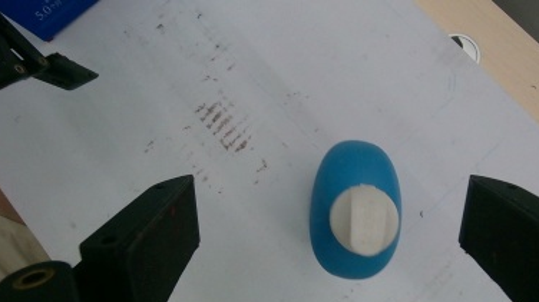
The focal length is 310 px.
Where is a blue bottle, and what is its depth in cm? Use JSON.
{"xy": [356, 205], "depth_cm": 14.7}
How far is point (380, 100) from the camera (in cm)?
35.5
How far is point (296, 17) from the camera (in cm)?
37.1
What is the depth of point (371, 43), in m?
0.364
